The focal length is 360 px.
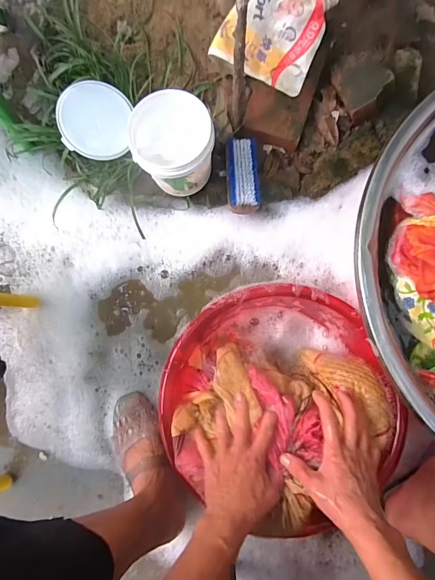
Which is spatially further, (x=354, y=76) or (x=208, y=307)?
(x=354, y=76)

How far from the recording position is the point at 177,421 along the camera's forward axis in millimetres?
517

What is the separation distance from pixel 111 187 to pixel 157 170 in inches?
5.83

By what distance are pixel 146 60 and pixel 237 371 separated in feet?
1.904

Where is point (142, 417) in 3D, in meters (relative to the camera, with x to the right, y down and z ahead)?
(-0.129, 0.219, 0.610)

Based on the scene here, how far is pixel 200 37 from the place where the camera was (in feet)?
2.127

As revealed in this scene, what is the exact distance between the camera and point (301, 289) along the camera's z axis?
1.722 feet

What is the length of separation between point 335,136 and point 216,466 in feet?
1.937

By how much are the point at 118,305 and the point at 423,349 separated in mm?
505

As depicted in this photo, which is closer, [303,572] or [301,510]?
[301,510]

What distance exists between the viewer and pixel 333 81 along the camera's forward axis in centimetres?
64.6

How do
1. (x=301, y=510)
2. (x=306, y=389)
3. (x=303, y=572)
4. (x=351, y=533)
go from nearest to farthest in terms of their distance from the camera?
(x=351, y=533) < (x=301, y=510) < (x=306, y=389) < (x=303, y=572)

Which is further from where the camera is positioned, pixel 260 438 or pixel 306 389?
pixel 306 389

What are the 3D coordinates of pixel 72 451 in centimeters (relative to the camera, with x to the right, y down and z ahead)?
(-25.9, 28.8, 63.4)

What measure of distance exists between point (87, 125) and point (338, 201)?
457 mm

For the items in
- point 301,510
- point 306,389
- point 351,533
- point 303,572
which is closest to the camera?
point 351,533

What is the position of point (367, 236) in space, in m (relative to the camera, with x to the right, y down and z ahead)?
(0.212, -0.076, 0.500)

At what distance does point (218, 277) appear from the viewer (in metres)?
0.667

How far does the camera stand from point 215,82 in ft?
2.064

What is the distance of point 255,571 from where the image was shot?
60.0 cm

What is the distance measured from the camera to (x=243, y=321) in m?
0.612

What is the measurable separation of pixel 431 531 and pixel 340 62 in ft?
2.513

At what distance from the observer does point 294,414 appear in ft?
1.655
